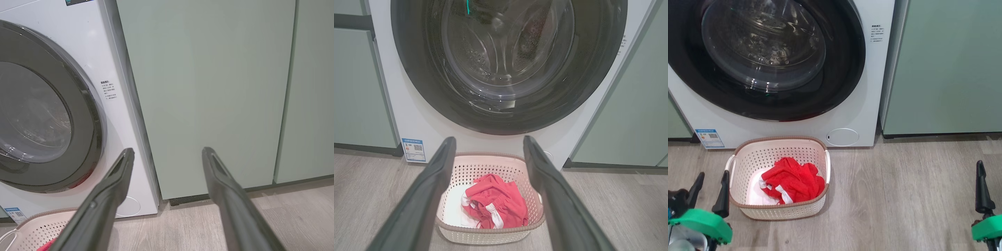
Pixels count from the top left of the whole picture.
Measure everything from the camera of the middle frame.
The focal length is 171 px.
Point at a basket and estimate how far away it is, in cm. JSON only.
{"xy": [487, 235], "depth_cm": 40.6}
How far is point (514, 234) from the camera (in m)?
0.430
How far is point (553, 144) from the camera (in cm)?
60.0
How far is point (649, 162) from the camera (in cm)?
71.4
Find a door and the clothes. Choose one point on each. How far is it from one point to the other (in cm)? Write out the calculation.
Door: at (508, 65), depth ≈ 46.1 cm
Clothes: at (498, 204), depth ≈ 43.3 cm
Offset in the image plane ≈ 36.3 cm
Depth offset = 46.1 - 43.3 = 2.8 cm
Total distance = sqrt(offset in the image plane^2 + depth offset^2) = sqrt(36.3^2 + 2.8^2) = 36.4 cm
